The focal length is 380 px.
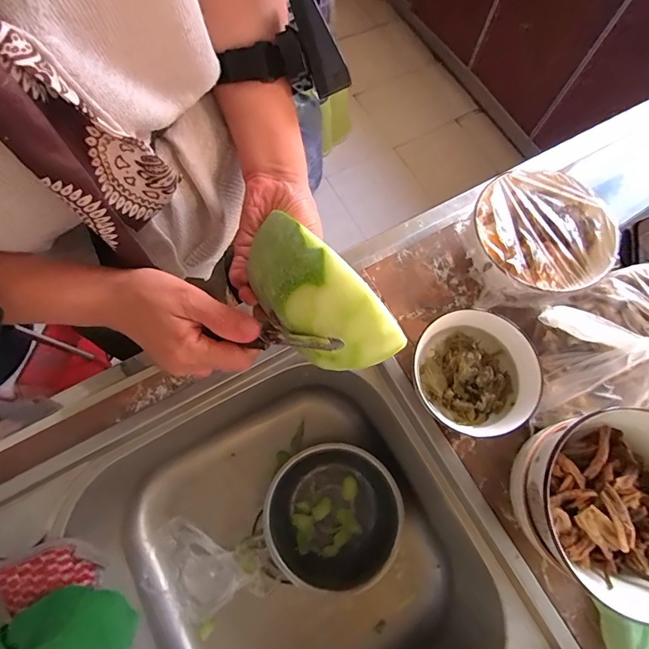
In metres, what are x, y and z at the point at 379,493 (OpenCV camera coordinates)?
(0.077, 0.239, 0.542)

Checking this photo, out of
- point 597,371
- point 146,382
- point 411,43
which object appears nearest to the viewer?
point 597,371

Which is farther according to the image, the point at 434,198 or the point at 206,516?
the point at 434,198

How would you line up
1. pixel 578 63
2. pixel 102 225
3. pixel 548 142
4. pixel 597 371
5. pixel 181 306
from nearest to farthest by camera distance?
pixel 102 225, pixel 181 306, pixel 597 371, pixel 578 63, pixel 548 142

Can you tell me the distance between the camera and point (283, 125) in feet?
1.046

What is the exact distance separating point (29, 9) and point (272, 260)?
15.2 cm

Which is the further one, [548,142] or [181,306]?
[548,142]

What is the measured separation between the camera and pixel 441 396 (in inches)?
15.47

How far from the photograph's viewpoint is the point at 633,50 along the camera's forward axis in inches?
40.23

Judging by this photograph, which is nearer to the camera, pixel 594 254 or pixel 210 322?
pixel 210 322

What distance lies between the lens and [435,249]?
0.482m

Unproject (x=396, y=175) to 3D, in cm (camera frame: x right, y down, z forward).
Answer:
(29.0, -59.7, 153.3)

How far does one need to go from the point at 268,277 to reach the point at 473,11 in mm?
1616

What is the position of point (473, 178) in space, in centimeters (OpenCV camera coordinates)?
(55.9, -54.8, 144.0)

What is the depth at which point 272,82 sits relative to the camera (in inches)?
11.99

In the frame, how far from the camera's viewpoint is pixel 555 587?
0.378 meters

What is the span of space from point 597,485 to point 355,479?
31.5 centimetres

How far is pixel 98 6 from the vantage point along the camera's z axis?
0.596ft

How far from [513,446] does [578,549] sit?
119 mm

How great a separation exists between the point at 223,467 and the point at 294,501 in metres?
0.114

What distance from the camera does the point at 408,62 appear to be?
5.369 feet

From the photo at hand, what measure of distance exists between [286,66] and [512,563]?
1.608 feet

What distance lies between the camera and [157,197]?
0.856 feet
